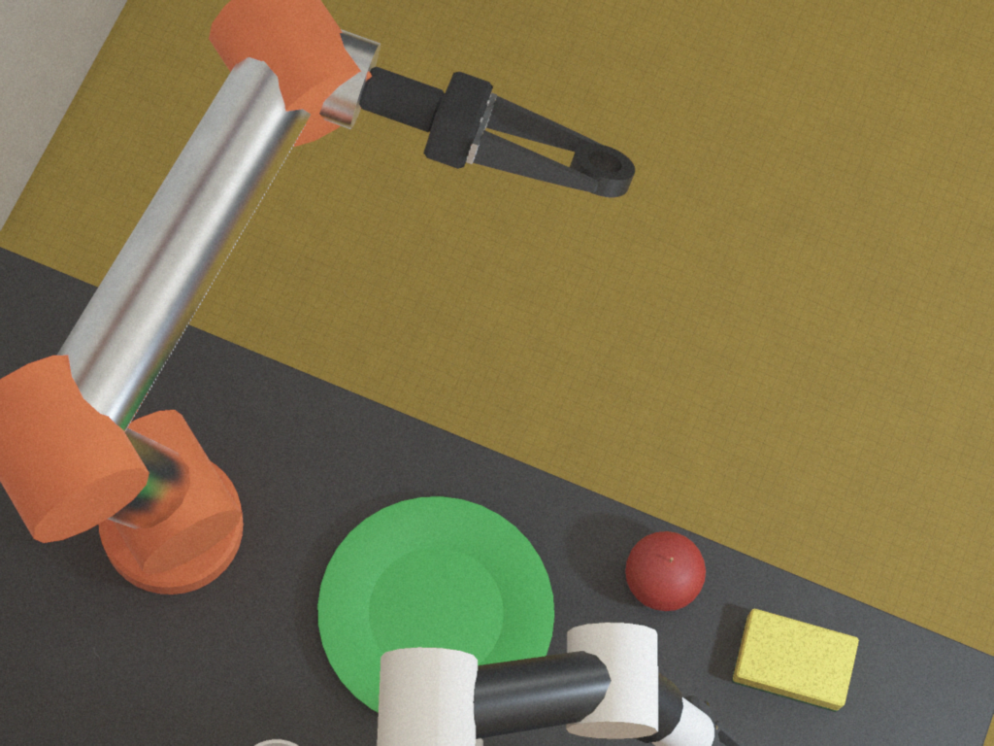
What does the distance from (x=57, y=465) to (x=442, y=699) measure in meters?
0.363

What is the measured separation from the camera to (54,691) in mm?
2030

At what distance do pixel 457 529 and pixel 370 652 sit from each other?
14.9 centimetres

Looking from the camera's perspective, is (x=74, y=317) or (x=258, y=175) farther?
(x=74, y=317)

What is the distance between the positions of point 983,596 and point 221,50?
59.67 inches

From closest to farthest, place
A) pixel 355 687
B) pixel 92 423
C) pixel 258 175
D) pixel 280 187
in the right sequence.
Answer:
1. pixel 92 423
2. pixel 258 175
3. pixel 355 687
4. pixel 280 187

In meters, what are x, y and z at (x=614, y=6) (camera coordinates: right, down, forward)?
(0.179, -0.556, 3.231)

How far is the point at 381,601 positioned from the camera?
2075 millimetres

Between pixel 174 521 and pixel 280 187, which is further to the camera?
pixel 280 187

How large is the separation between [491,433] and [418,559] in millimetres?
900

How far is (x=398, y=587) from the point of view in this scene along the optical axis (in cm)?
208.1

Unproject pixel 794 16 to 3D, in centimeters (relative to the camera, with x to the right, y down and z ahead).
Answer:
(45.3, -54.3, 324.3)

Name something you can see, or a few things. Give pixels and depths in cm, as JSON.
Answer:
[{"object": "sponge", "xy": [795, 660], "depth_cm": 205.0}]

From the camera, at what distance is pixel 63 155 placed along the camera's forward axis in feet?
10.142

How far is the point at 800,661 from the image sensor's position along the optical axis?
205.0 cm

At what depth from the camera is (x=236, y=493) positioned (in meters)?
2.075

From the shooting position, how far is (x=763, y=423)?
9.883 feet

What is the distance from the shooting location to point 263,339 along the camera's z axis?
3012mm
